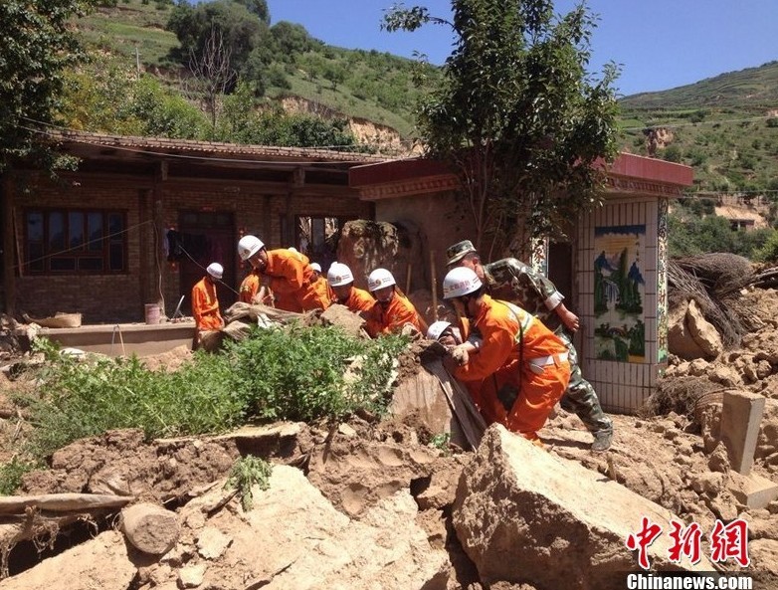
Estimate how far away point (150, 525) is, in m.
3.656
